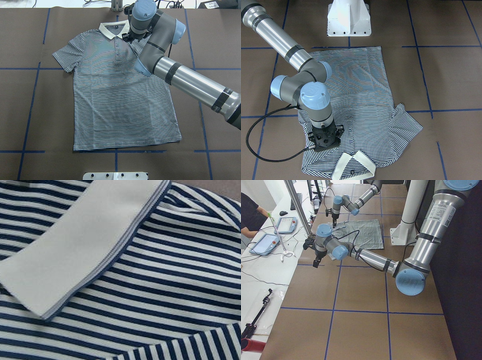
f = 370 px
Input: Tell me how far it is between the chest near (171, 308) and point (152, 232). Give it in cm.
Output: approx. 4.6 cm
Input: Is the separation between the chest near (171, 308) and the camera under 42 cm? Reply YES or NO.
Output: YES
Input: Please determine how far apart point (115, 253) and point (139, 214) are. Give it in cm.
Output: approx. 2.8 cm
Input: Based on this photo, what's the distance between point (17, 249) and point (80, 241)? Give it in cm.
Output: approx. 3.7 cm
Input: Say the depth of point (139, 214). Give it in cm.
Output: approx. 21.4 cm
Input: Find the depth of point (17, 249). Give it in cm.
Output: approx. 21.1 cm
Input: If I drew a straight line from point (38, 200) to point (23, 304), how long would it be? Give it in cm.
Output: approx. 6.3 cm
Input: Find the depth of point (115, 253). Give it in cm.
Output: approx. 20.8 cm
